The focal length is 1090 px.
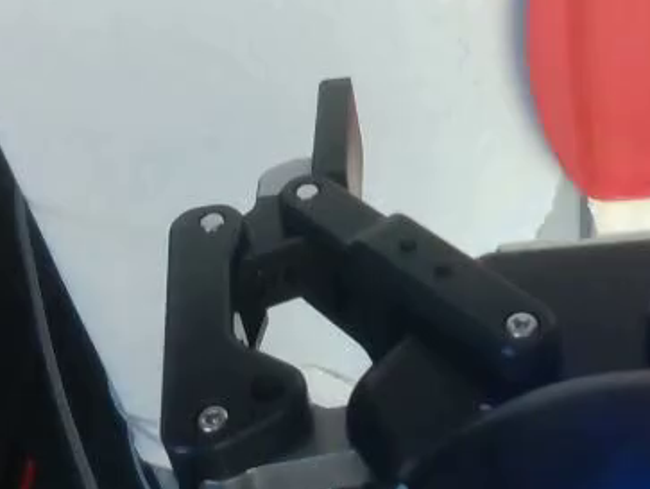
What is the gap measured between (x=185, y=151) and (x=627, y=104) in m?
0.283

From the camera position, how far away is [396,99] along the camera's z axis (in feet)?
2.202

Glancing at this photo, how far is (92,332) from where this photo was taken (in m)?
0.864

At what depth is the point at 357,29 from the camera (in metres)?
0.636

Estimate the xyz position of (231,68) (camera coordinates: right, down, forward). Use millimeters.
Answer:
(-56, -107, 664)

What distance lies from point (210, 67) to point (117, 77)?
0.195 feet

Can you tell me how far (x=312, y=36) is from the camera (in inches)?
25.25

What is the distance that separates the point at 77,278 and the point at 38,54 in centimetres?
20.8

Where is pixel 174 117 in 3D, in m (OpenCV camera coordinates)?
(-0.095, -0.081, 0.696)

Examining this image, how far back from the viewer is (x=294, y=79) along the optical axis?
66.6 cm

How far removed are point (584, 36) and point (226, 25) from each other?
0.683ft

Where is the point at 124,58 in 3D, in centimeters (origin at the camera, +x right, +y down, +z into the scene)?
(-12.0, -11.2, 66.5)

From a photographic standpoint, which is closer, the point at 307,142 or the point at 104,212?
the point at 307,142

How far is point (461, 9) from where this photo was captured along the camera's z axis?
620mm

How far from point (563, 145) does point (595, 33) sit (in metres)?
0.071

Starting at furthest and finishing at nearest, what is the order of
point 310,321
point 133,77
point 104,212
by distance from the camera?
point 310,321
point 104,212
point 133,77

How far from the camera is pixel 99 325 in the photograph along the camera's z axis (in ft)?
2.825

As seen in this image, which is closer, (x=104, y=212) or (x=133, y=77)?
(x=133, y=77)

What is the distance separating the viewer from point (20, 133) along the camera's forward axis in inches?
28.25

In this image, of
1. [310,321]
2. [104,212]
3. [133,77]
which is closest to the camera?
[133,77]

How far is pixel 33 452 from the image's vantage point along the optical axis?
1963 mm

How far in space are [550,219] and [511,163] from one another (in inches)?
2.18
